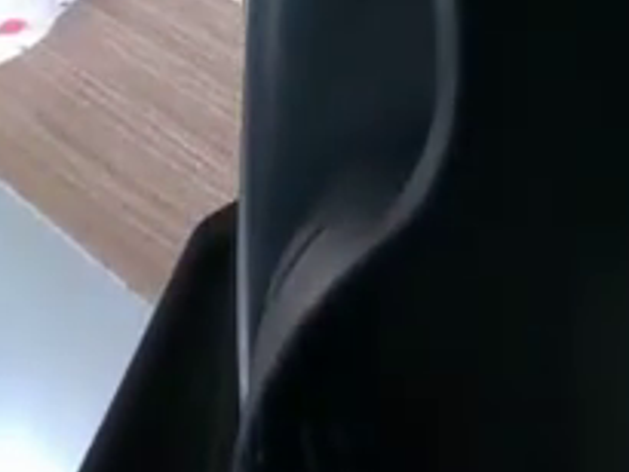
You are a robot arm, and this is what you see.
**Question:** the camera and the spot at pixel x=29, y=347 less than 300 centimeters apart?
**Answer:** yes

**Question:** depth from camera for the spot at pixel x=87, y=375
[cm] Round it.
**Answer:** 146 centimeters

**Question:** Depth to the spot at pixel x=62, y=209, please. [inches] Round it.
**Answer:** 15 inches

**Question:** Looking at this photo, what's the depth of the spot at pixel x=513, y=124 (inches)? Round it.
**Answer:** 2 inches

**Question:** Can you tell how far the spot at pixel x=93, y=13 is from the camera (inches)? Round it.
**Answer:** 15 inches

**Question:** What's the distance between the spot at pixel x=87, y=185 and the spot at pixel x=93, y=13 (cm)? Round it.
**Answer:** 6 centimeters

